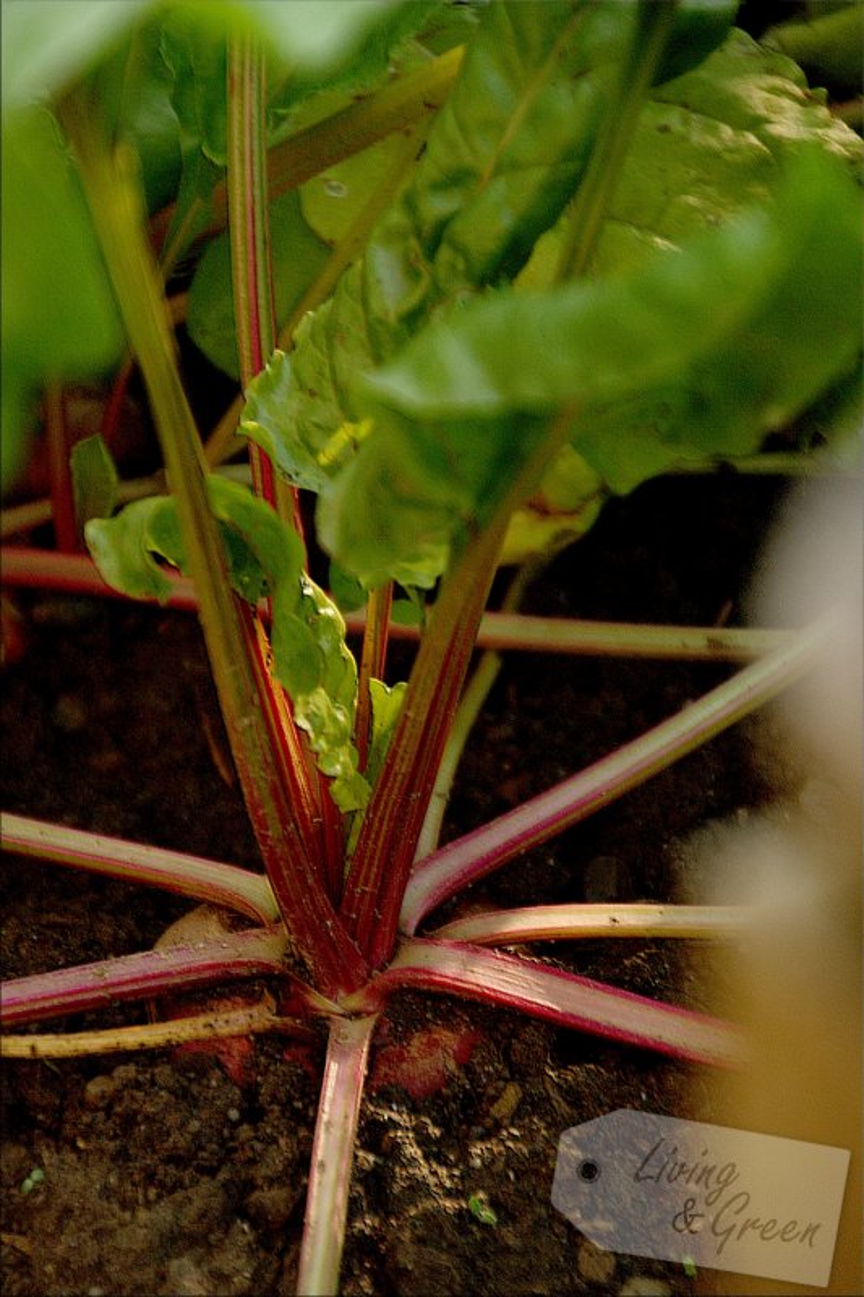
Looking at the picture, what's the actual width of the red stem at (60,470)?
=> 0.3 in.
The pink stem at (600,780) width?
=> 0.5 in.
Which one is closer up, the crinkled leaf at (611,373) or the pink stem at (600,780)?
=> The crinkled leaf.
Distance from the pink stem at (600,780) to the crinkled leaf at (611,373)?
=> 8.3 in.
